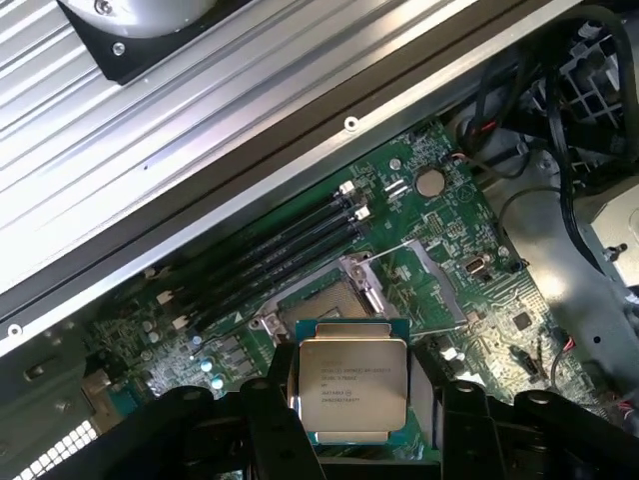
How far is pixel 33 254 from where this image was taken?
314 mm

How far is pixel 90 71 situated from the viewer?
30.3 cm

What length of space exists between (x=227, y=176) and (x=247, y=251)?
156mm

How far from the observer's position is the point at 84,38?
29.2 centimetres

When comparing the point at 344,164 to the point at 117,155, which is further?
the point at 117,155

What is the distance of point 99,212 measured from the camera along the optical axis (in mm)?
311

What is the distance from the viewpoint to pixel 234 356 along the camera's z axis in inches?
11.10

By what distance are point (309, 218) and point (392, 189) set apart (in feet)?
0.209

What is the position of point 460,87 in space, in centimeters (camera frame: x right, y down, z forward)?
(9.5, -10.5, 26.1)

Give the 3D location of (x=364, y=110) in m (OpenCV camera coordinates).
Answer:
(0.015, -0.045, 0.132)

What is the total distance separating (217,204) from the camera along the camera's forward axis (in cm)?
13.3

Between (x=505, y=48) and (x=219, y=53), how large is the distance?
0.235m

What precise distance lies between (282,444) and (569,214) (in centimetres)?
23.1

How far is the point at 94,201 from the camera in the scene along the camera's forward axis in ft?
1.019

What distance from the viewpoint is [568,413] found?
9.1cm

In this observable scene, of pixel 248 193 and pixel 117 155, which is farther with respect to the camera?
pixel 117 155

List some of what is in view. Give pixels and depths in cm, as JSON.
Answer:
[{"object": "cover", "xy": [436, 279], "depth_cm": 27.7}, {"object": "chip", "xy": [351, 388], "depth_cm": 13.5}]

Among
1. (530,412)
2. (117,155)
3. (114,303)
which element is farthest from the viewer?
(117,155)
